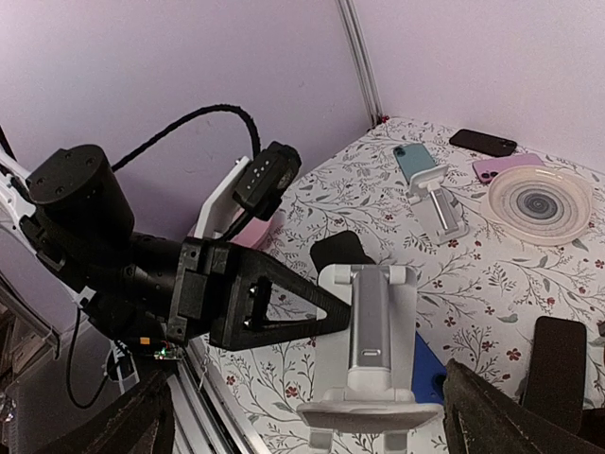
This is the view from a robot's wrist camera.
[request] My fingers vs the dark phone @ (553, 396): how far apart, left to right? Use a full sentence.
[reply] The left/right gap between the gripper fingers and the dark phone @ (553, 396) measures 25.4 centimetres to the right.
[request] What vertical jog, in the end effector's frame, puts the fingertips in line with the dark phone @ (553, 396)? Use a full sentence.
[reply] The TCP, moving up or down in the tool frame to center on the dark phone @ (553, 396), needs to go 16.8 centimetres down.
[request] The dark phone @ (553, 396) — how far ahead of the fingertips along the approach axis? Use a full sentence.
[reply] The forward distance from the fingertips along the approach axis to the dark phone @ (553, 396) is 6.8 centimetres.
